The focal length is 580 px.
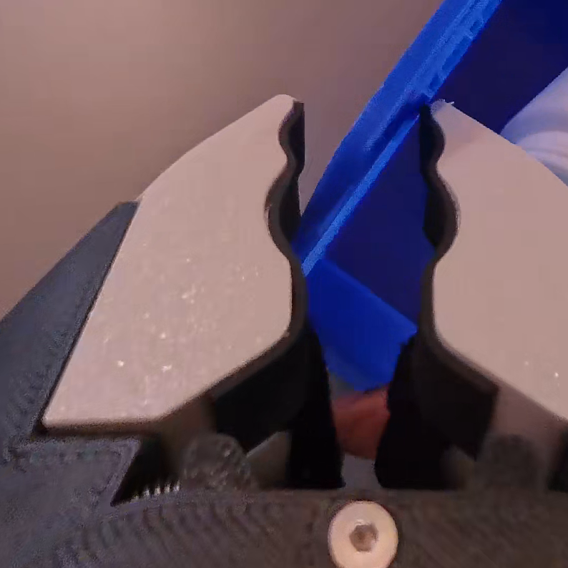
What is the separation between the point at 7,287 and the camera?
177 millimetres

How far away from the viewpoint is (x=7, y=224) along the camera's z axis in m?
0.180

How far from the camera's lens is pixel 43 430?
72 mm

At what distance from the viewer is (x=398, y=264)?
0.199 meters

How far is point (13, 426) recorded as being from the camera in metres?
0.073

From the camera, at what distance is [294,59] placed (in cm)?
20.6

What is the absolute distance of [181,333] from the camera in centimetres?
7.9

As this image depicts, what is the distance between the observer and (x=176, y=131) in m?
0.193
